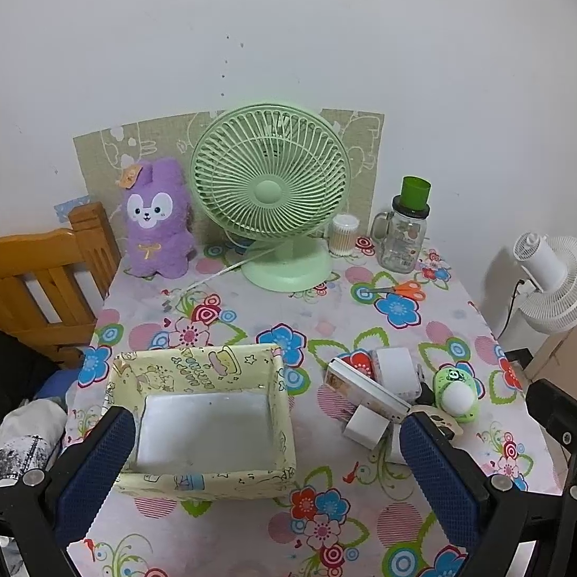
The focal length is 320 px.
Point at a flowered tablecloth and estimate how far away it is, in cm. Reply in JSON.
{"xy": [315, 523], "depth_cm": 30.9}
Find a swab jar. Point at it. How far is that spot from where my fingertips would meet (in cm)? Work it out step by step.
Where the fingertips would meet: at (264, 401), depth ≈ 13.1 cm
Swab jar: at (343, 234), depth ≈ 61.0 cm
Ahead = object depth − fingertip depth = 61.0 − 13.1 = 47.9 cm
Right of the fingertips ≈ 15.4 cm
Down from the fingertips ≈ -19.8 cm
Straight-line distance = √(ahead² + right² + down²) = √(47.9² + 15.4² + (-19.8)²) = 54.1 cm
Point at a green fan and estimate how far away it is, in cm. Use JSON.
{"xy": [267, 192], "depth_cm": 39.0}
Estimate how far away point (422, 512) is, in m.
0.302
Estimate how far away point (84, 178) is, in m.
0.536
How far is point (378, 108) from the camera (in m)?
0.495
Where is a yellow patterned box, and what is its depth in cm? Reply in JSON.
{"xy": [205, 365], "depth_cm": 37.6}
